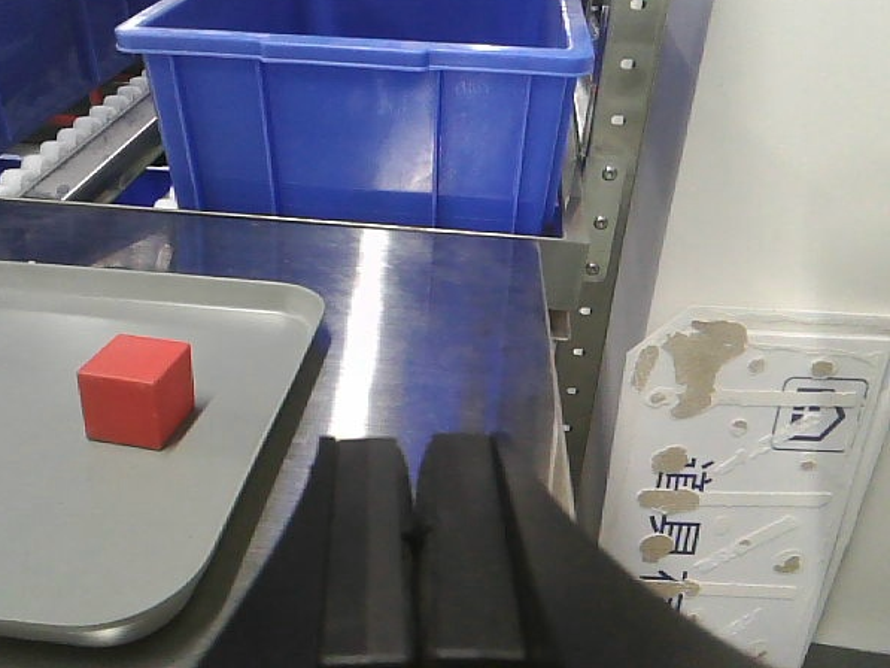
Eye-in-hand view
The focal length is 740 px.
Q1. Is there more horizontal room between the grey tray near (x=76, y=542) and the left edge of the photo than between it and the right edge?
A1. no

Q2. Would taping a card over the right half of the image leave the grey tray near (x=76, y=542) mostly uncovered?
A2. yes

